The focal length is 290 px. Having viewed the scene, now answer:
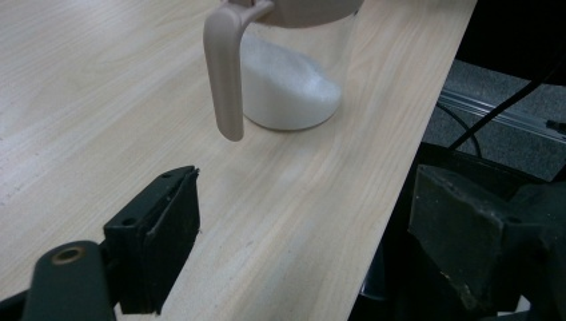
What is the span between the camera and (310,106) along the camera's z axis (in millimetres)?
196

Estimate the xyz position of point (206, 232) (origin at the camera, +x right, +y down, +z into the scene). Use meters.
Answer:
(-0.042, 0.039, 0.159)

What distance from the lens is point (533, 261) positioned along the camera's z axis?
0.064 metres

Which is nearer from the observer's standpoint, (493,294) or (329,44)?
(493,294)

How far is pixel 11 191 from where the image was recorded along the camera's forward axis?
17.2cm

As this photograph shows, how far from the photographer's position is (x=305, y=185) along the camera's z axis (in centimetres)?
17.8

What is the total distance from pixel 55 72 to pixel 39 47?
0.047m

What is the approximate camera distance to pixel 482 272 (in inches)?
2.69

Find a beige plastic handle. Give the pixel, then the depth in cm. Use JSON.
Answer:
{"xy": [226, 75], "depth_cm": 13.6}

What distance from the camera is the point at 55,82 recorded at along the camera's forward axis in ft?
0.758

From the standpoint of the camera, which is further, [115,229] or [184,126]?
[184,126]

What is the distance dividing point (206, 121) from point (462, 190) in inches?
6.75

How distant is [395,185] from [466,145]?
101.2cm

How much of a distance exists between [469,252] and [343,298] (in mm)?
82

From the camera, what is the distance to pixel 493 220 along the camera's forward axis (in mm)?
66

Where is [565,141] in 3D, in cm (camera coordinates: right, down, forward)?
(101.2, -7.0, 103.3)

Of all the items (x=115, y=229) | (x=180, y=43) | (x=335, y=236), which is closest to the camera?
(x=115, y=229)

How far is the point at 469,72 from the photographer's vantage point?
1.212 metres
